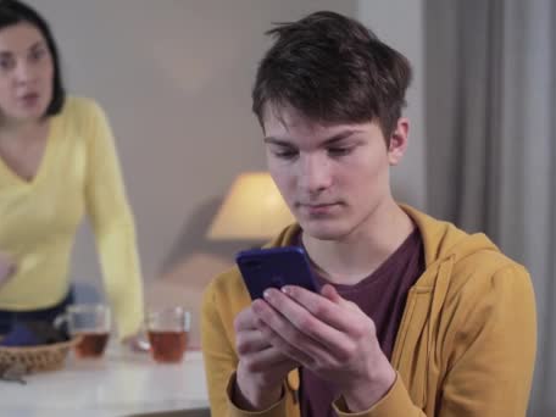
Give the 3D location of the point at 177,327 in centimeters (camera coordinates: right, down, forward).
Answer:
(-22, 27, 181)

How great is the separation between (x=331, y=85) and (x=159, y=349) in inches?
42.3

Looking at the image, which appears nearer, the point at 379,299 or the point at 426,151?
the point at 379,299

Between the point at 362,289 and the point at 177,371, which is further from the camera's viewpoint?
the point at 177,371

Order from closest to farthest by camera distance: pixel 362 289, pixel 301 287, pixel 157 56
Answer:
pixel 301 287, pixel 362 289, pixel 157 56

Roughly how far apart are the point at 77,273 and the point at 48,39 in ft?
1.80

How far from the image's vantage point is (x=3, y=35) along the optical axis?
71.7 inches

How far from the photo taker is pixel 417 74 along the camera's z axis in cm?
189

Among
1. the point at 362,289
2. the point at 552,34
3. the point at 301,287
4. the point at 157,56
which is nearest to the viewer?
the point at 301,287

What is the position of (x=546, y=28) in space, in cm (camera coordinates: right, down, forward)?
(54, -36, 164)

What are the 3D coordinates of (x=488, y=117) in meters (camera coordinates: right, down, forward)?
(0.46, -0.20, 1.81)

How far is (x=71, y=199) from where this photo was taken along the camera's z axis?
1858 millimetres

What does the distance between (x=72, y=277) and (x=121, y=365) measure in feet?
0.84

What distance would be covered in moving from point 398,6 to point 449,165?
1.28 ft

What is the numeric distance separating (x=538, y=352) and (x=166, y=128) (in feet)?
3.26

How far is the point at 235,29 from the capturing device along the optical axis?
79.7 inches

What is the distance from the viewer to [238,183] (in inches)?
81.7

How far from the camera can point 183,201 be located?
6.66 ft

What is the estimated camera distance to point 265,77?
93cm

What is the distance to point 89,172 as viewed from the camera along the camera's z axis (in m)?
1.91

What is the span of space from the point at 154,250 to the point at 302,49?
1180 mm

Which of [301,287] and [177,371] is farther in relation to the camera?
[177,371]

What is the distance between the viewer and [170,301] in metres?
2.02
